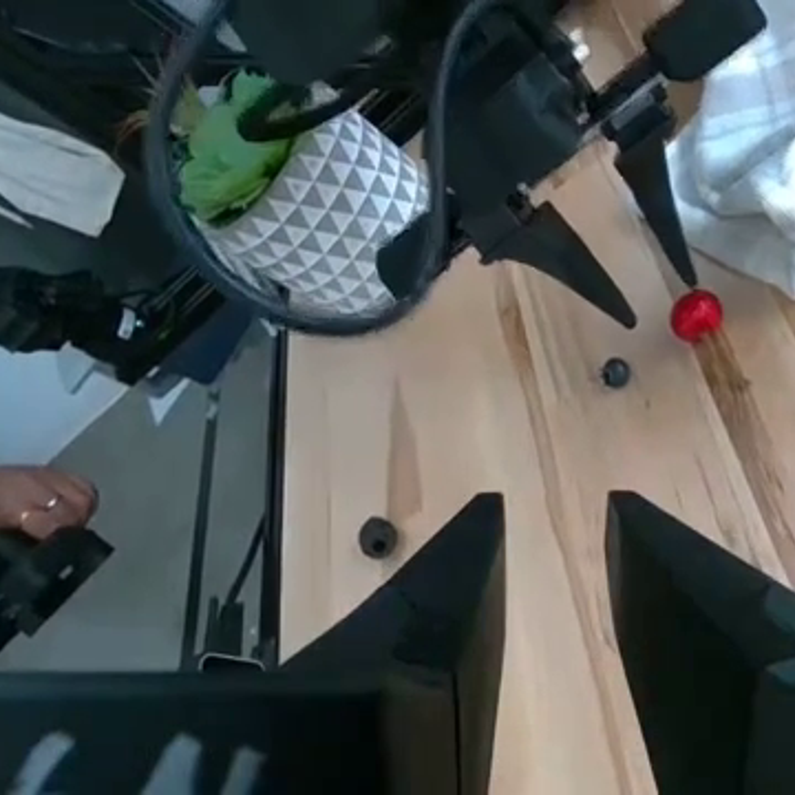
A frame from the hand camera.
(1) From fingertips to the tiny dark ball @ (617, 374), what's the distance?
[A] 15 cm [B] 85 cm [C] 48 cm [D] 27 cm
Solution: [D]
(2) Find the left/right offset of the small red ball @ (694, 319) relative to the tips of the gripper.
[A] left by 8 cm [B] right by 8 cm
Solution: [B]
(3) Along the gripper's pointing direction, would the small red ball @ (694, 319) lie beyond a 10 cm advance?
[A] Yes [B] No
Solution: [A]
